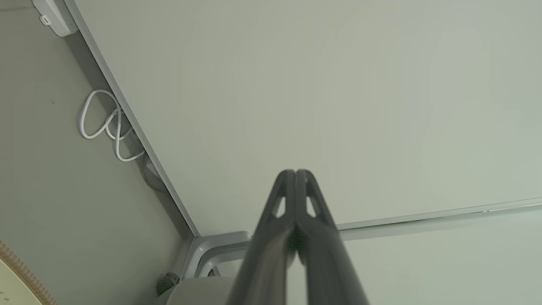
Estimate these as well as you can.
So how far is point (409, 71) from point (509, 118), in centimetres?

29.1 centimeters

In this image, is point (409, 71) over 30 centimeters away from the camera? Return a boolean.

true

How far into the scene is point (503, 78), counting from the camera, in centimetres?

60.9 centimeters

Depth check: which is nearer the camera, point (511, 73) or point (426, 152)?

point (511, 73)

